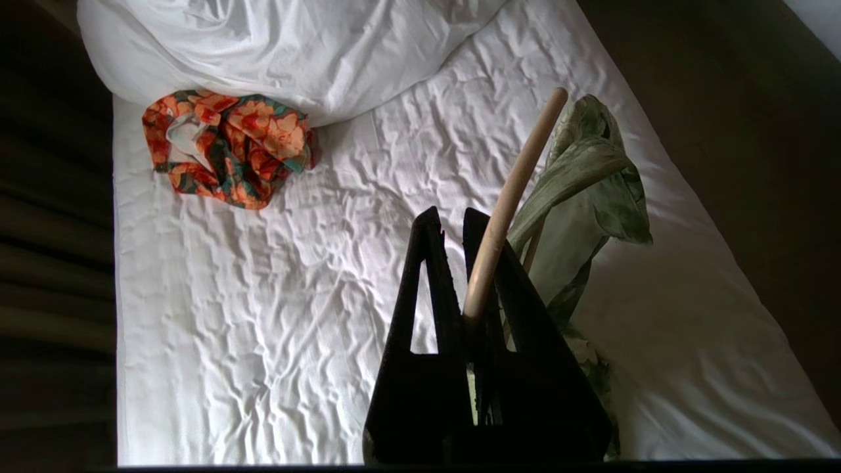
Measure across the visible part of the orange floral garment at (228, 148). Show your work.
Actual span ≈ 22.3 cm
Edges: (224, 201), (232, 96)
Apparent span = √((232 − 224)² + (201 − 96)²) = 105 px
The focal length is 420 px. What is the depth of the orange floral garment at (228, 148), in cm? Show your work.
Depth = focal length × actual span ÷ apparent span = 420 × 22.3 ÷ 105 = 89.2 cm
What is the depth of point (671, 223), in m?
0.681
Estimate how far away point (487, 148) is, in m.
0.811
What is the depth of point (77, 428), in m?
1.456
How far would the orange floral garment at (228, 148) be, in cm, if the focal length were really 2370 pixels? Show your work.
Depth = focal length × actual span ÷ apparent span = 2370 × 22.3 ÷ 105 = 503.3 cm
